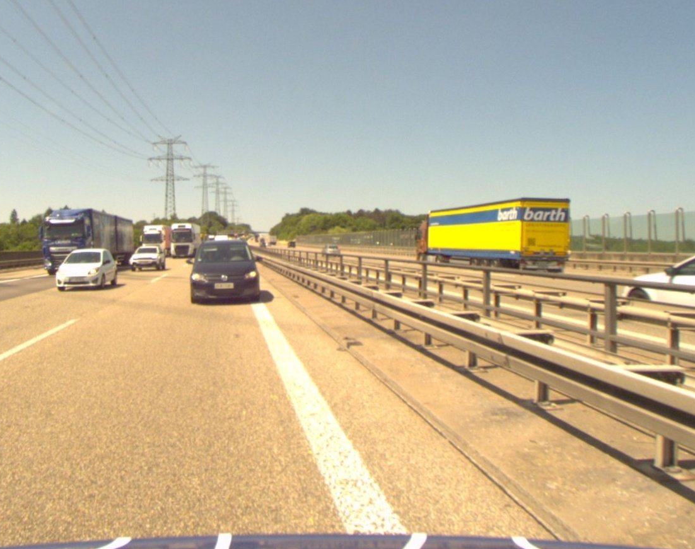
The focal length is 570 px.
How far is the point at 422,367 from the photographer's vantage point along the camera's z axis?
24.0 ft

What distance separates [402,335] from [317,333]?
2.06m

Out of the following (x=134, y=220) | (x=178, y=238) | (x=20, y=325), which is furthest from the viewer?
(x=178, y=238)

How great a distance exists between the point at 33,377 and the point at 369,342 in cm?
478

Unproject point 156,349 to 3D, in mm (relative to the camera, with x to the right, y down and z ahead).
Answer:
(-3025, 1185, 8609)

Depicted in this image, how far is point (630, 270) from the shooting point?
1517 inches

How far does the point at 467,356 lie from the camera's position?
5.66 meters

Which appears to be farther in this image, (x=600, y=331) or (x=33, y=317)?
(x=33, y=317)

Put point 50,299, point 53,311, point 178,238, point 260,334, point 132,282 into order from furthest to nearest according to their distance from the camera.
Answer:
point 178,238, point 132,282, point 50,299, point 53,311, point 260,334

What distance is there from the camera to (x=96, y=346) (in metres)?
8.87

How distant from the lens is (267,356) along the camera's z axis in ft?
26.9

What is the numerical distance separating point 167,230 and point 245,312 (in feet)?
194

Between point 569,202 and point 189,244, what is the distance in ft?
138

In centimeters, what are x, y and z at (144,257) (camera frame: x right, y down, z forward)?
(-1231, -97, 3266)

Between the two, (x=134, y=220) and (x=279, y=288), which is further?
(x=134, y=220)

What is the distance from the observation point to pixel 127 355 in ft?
27.0

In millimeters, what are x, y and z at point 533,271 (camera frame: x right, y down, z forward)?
(8958, -207, 32166)

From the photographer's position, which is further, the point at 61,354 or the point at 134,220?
the point at 134,220

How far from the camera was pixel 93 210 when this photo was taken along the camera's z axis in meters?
32.5

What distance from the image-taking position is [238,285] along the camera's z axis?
45.0ft

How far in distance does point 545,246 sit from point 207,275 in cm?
2071

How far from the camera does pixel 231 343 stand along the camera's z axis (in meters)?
9.26

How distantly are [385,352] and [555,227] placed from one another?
77.2 feet
